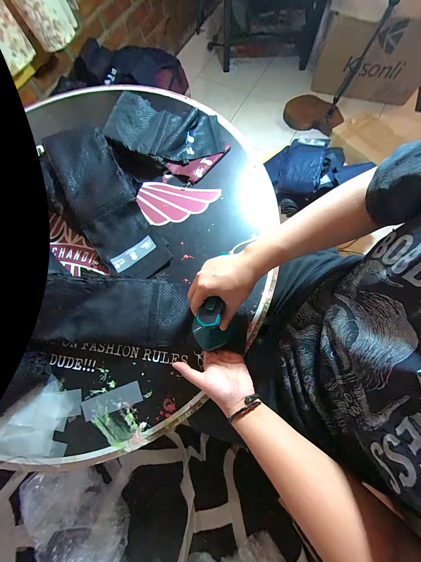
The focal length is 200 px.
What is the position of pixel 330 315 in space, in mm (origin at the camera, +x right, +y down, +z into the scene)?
(192, 54, 327)

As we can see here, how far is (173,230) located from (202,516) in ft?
2.562

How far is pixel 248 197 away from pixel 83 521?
905 mm

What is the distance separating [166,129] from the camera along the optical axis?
518 mm

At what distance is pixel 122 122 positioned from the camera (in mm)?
518

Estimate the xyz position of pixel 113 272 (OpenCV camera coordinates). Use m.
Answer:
(-0.222, -0.021, 0.469)

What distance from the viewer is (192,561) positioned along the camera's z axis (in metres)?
0.488

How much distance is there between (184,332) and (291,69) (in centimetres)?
190.2

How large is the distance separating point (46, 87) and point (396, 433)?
1.627 meters

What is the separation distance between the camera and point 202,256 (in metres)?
0.475

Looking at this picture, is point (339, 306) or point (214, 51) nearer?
point (339, 306)

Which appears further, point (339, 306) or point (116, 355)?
point (116, 355)

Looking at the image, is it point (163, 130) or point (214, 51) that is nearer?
point (163, 130)

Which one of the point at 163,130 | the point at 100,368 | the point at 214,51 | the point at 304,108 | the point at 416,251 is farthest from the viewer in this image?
the point at 214,51

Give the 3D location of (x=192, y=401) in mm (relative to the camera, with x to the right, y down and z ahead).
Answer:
(-36, 234, 396)

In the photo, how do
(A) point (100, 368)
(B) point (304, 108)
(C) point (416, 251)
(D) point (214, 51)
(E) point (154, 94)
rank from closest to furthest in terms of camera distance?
(C) point (416, 251)
(A) point (100, 368)
(E) point (154, 94)
(B) point (304, 108)
(D) point (214, 51)

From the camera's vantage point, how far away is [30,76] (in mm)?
879

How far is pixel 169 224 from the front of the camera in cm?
49.5

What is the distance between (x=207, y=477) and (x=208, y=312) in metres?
0.621

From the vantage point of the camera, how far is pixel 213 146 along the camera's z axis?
543 millimetres

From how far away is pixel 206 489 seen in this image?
60.1cm

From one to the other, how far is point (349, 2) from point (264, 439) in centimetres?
171.4

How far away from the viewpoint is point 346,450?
11.20 inches
